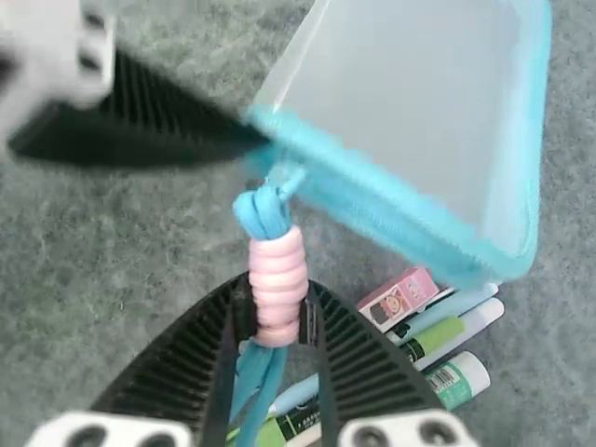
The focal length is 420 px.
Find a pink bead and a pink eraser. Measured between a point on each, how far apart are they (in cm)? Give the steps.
Pink bead: at (277, 284), depth ≈ 12.3 cm
Pink eraser: at (399, 295), depth ≈ 20.1 cm
Gap across the image ≈ 5.5 cm
Depth gap = 20.1 - 12.3 = 7.8 cm
Total distance = √(gap across the image² + depth gap²) = √(5.5² + 7.8²) = 9.5 cm
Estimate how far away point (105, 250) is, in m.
0.191
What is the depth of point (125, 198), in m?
0.196
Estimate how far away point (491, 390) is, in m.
0.220
